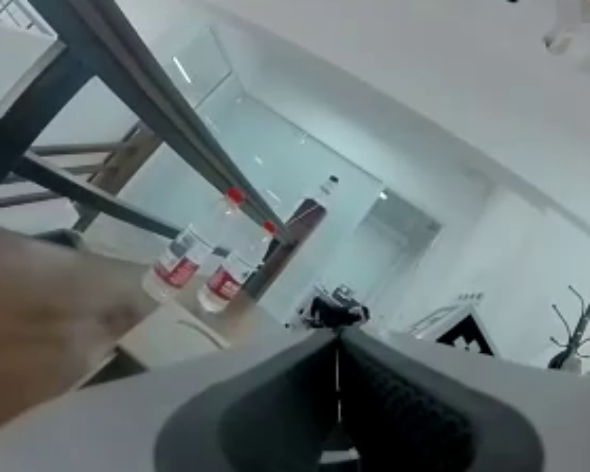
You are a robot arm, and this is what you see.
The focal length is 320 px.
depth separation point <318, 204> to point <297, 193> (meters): 2.22
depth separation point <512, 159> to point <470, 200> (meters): 2.07
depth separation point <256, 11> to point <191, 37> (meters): 0.79
